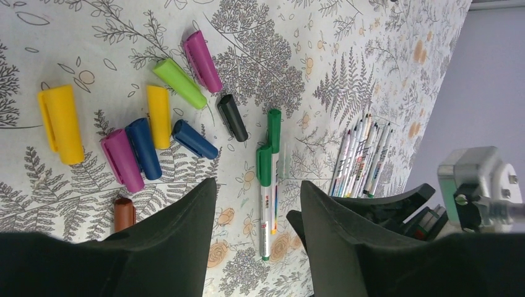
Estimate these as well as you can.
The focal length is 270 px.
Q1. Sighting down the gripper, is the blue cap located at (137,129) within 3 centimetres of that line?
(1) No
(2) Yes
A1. 1

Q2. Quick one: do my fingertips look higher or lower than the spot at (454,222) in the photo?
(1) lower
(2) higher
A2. 2

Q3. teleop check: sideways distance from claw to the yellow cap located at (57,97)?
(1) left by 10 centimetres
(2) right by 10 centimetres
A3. 1

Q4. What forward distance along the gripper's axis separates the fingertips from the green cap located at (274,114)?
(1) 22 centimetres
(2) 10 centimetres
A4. 2

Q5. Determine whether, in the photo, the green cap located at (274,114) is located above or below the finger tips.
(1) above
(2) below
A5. 1

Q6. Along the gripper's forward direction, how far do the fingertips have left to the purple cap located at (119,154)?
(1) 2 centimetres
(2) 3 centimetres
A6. 1

